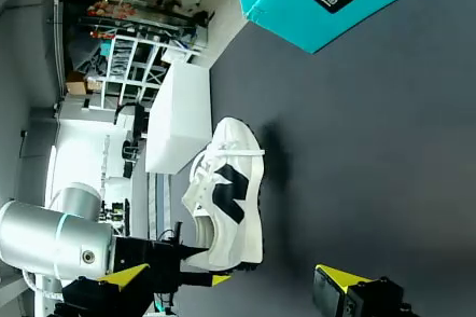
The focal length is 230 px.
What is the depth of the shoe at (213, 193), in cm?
40.2
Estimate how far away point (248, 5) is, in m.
0.29
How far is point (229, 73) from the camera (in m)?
0.63
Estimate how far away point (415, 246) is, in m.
0.21
